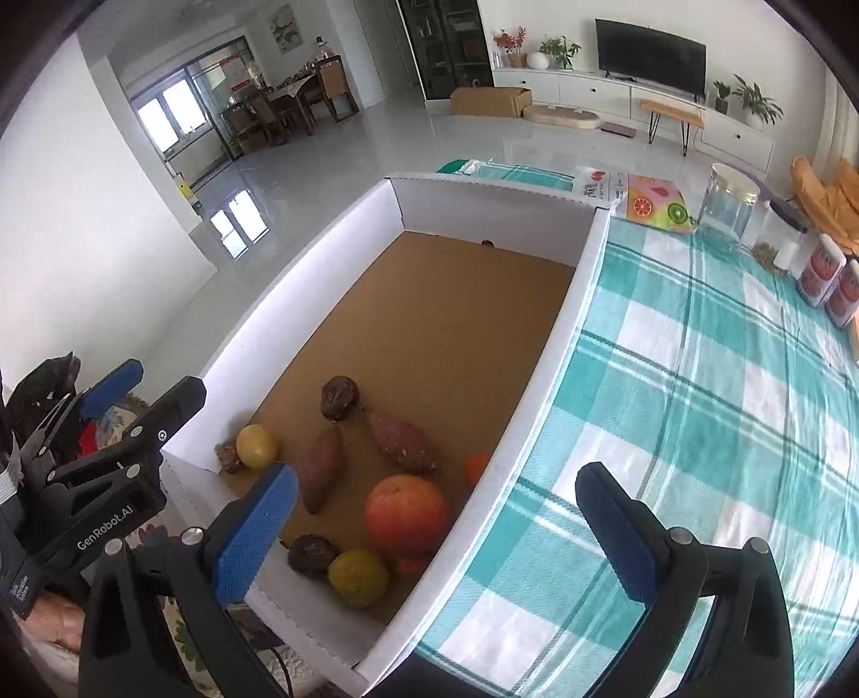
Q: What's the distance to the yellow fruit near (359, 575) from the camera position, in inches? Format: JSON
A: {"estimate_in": 8.2}
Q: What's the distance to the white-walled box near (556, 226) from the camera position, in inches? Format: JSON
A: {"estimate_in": 13.8}
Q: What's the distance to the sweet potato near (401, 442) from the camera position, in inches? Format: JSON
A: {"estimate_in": 11.0}
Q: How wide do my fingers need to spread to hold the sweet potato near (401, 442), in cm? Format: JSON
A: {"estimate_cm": 3.7}
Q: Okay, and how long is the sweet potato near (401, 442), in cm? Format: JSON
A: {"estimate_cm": 8.1}
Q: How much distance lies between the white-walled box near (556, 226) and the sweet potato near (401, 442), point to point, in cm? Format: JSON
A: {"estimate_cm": 29.9}
